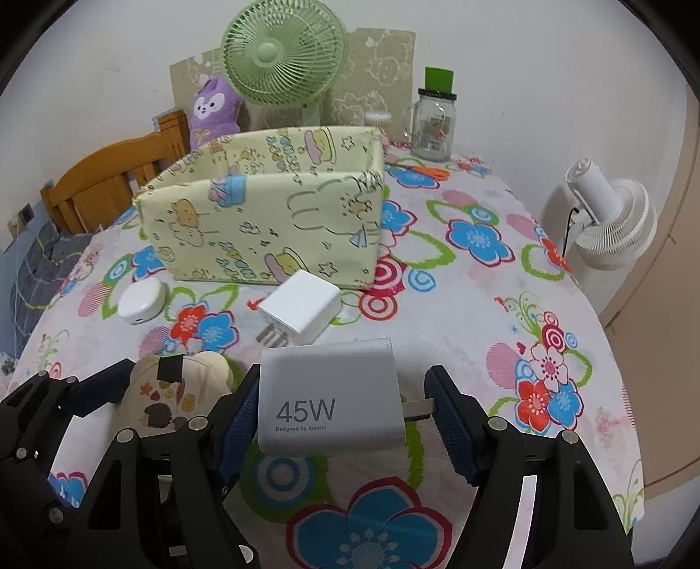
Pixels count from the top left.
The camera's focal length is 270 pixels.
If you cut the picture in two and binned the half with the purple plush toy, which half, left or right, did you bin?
Left.
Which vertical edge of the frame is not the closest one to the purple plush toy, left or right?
Right.
